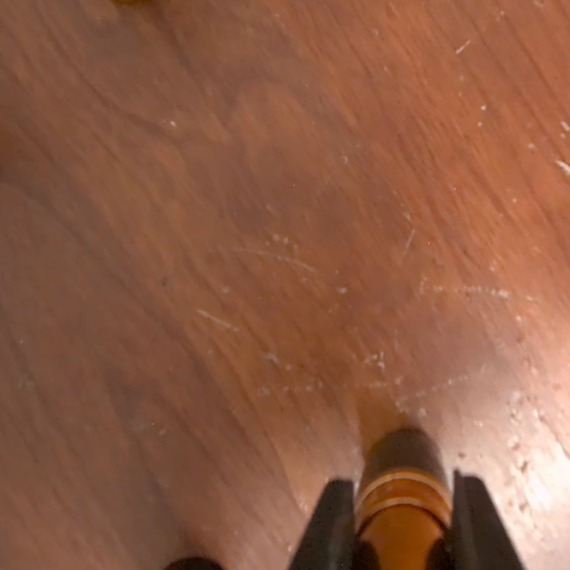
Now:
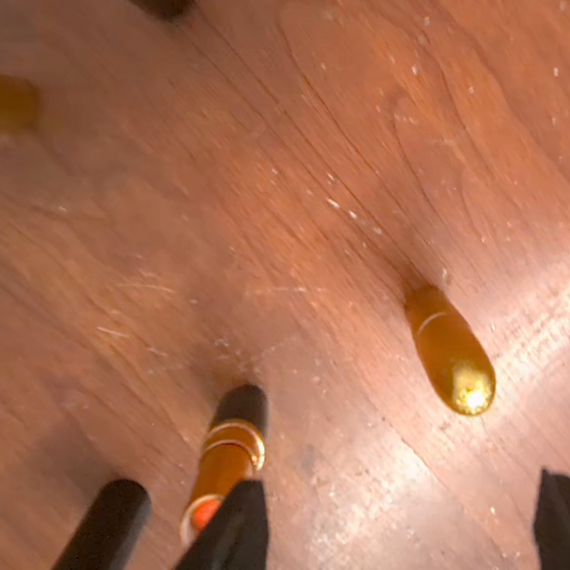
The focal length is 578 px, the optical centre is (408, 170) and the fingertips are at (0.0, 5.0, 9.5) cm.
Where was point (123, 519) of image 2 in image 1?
out of view
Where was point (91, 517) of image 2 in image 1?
out of view
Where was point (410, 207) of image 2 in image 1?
out of view
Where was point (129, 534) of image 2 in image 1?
out of view
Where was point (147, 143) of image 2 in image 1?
[306, 43]
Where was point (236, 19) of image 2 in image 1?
out of view
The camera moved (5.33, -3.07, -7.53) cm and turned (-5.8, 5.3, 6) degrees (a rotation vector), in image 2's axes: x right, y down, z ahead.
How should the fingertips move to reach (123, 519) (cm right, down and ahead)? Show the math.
In image 1: out of view, so can't triangulate
Depth ≈ 20.0 cm
Right of the camera ≈ -9.9 cm
Down from the camera ≈ 11.3 cm
Offset = (right, down, depth) − fingertips = (-9.9, 11.3, 20.0) − (0.0, 5.0, 9.5) = (-9.9, 6.3, 10.5) cm
Would closing now pinch that exact spot? no
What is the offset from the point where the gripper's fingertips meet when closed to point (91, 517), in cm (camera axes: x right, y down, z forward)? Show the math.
In image 1: out of view, so can't triangulate
Depth ≈ 19.8 cm
Right of the camera ≈ -10.9 cm
Down from the camera ≈ 11.1 cm
Offset = (right, down, depth) − fingertips = (-10.9, 11.1, 19.8) − (0.0, 5.0, 9.5) = (-10.9, 6.1, 10.3) cm
Would closing now pinch that exact spot? no
